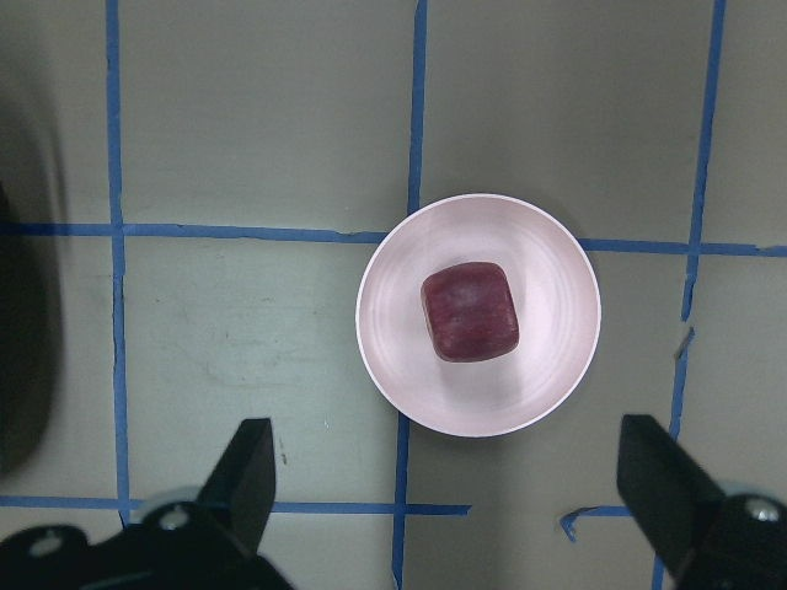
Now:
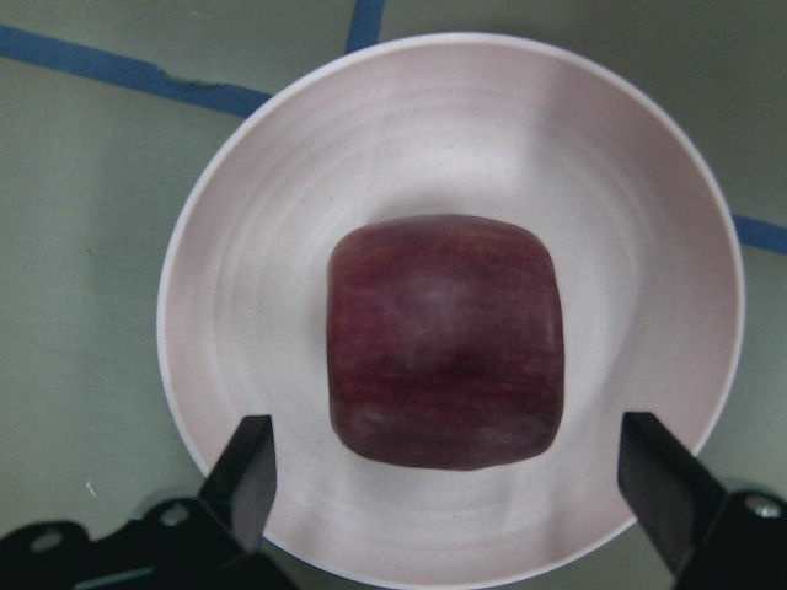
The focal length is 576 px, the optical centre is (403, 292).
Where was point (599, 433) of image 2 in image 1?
[555, 348]
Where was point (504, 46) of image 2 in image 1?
[469, 197]
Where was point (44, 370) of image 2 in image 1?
[302, 369]
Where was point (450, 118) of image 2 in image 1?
[455, 226]
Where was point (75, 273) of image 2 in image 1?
[311, 322]
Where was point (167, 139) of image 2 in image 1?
[342, 258]
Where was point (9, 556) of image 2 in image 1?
on the gripper
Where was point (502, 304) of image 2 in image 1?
[485, 288]
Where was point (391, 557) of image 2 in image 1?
[472, 424]
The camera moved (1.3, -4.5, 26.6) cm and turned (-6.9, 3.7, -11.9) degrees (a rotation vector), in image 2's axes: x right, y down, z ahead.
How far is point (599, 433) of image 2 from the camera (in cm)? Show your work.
Match in image 1: (555, 348)
Lens distortion: small
Corrected for the turn = (555, 348) rotated by (6.9, -3.7, 11.9) degrees = (508, 304)
Parallax in y = 304 - 433 = -129 px
Pixels from centre = 304 - 292 = 12 px
Depth = (focal length × move down - pixels from centre × move ahead) / parallax = (576 × (-4.5) - 12 × 26.6) / (-129) = (-2592 - 319.2) / (-129) = -2911.2 / (-129) = 22.6 cm
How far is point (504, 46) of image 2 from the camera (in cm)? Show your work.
Match in image 1: (469, 197)
Lens distortion: small
Corrected for the turn = (469, 197) rotated by (6.9, -3.7, 11.9) degrees = (459, 138)
Parallax in y = 138 - 46 = 92 px
Pixels from centre = 138 - 292 = -154 px
Depth = (focal length × move down - pixels from centre × move ahead) / parallax = (576 × (-4.5) - (-154) × 26.6) / 92 = (-2592 - (-4096.4)) / 92 = 1504.4 / 92 = 16.4 cm
